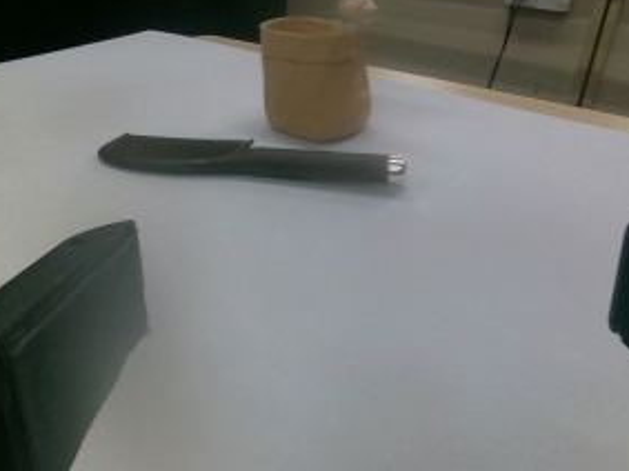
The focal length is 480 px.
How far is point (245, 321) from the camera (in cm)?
20.7
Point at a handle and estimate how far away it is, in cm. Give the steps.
Location: (292, 165)
Edge pixels: (223, 160), (403, 171)
Size in pixels = sqrt((403 - 223)^2 + (171 - 160)^2) = 180 px
Physical size: about 11.6 cm
Distance from the camera = focal length * physical size / size in pixels = 480 * 11.6 / 180 = 30.9 cm
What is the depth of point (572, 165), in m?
0.331
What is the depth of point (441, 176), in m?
0.317
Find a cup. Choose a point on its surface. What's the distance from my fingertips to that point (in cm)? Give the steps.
Where the fingertips would meet: at (370, 231), depth: about 11.2 cm
Cup: at (318, 103), depth: about 34.5 cm
Ahead = object depth - fingertip depth = 34.5 - 11.2 = 23.3 cm
Right of the fingertips: about -1.9 cm
Down from the fingertips: about -7.8 cm
Total distance = sqrt(ahead^2 + right^2 + down^2) = sqrt(23.3^2 + (-1.9)^2 + (-7.8)^2) = 24.6 cm
